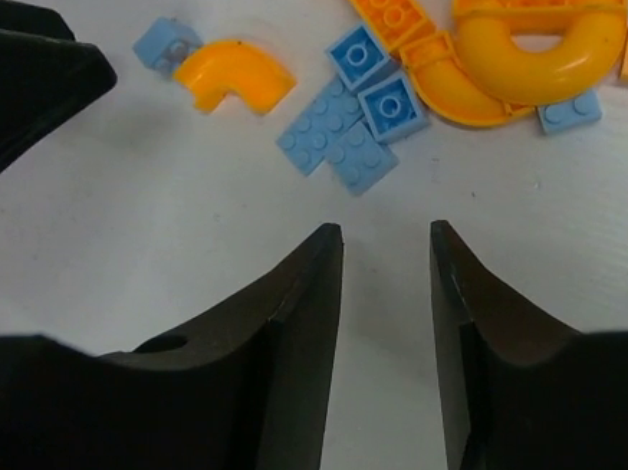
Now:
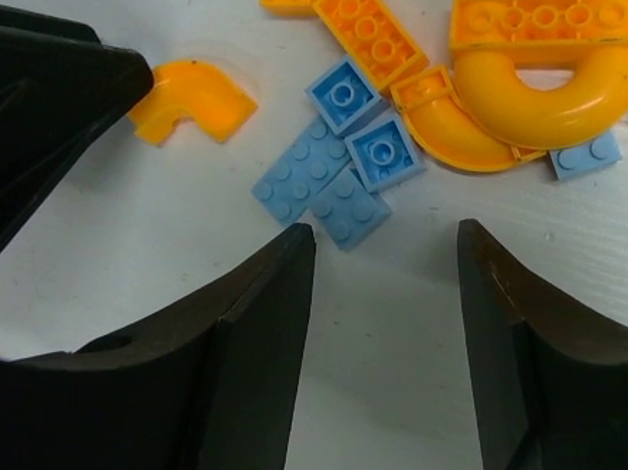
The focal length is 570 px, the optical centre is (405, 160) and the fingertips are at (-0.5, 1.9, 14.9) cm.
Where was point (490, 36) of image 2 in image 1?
[488, 3]
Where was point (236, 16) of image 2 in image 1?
out of view
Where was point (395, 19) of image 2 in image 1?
out of view
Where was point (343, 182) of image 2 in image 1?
[355, 133]
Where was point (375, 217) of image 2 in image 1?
[382, 164]
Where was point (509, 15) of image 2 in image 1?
out of view
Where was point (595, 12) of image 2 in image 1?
out of view
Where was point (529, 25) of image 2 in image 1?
out of view
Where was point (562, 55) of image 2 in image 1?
[553, 21]
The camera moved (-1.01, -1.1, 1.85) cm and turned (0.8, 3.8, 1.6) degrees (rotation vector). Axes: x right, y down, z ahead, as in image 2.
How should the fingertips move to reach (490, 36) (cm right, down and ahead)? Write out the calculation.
In image 1: (488, 3)
Lens distortion: small
Without the rotation = (488, 3) rotated by (-0.8, -3.8, -1.6) degrees = (445, 11)
Shift in x = 445 - 490 = -45 px
Pixels from centre = 445 - 405 = 40 px
Depth = (focal length · move right - pixels from centre · move ahead) / shift = (570 · (-1.01) - 40 · 1.85) / (-45) = (-575.7 - 74) / (-45) = -649.7 / (-45) = 14.4 cm
Right of the camera = (x - centre x) · depth / focal length = (490 - 405) · 14.4 / 570 = 2.1 cm
Down from the camera = (y - centre y) · depth / focal length = (36 - 160) · 14.4 / 570 = -3.1 cm
From the fingertips = (right, down, depth) - fingertips = (2.1, -3.1, 14.4) - (-0.5, 1.9, 14.9) = (2.6, -5.0, -0.5) cm
Between the fingers? no
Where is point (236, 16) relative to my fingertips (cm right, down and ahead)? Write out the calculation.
In image 1: out of view, so can't triangulate
Estimated depth ≈ 17.4 cm
Right of the camera = (x - centre x) · depth / focal length = (236 - 405) · 17.4 / 570 = -5.2 cm
Down from the camera = (y - centre y) · depth / focal length = (16 - 160) · 17.4 / 570 = -4.4 cm
From the fingertips = (right, down, depth) - fingertips = (-5.2, -4.4, 17.4) - (-0.5, 1.9, 14.9) = (-4.7, -6.3, 2.5) cm
Between the fingers? no
